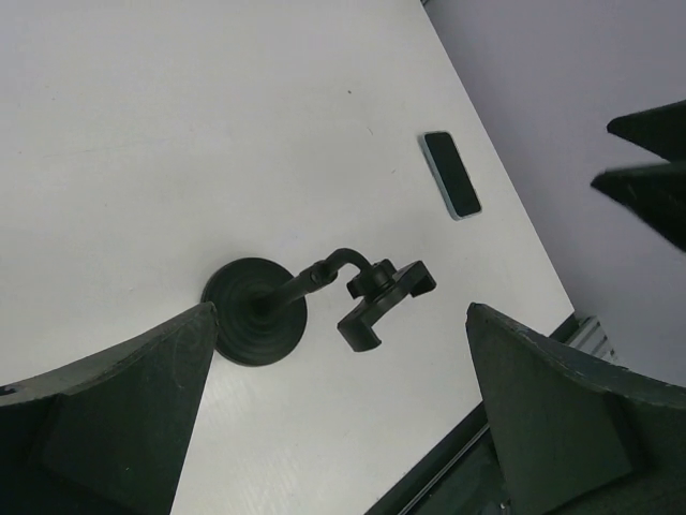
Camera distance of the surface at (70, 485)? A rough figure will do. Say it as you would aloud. seventy-three millimetres
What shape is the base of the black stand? Round, like a disc
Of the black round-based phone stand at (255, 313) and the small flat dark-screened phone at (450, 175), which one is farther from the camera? the small flat dark-screened phone
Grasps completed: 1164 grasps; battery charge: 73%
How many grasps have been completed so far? 1164 grasps
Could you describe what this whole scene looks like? A pale table surface is seen from above, with a black stand on it and a small flat object with a dark face lying near the table's right side. Dark gripper fingers reach in from the lower corners, and more dark pointed tips show at the right edge. Beyond the table is a plain greyish area.
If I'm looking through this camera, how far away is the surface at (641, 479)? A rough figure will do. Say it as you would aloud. sixty-four millimetres
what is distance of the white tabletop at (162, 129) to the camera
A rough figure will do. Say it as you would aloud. four hundred forty-four millimetres
